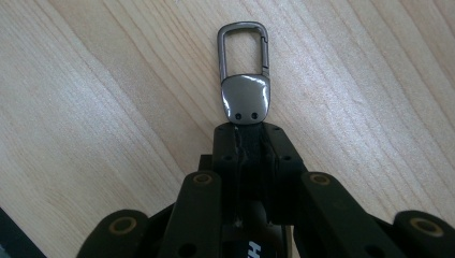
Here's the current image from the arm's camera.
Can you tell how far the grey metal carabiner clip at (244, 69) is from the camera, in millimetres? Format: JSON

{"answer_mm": 105}

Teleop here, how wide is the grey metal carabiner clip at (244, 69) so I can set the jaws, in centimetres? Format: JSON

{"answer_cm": 2.0}

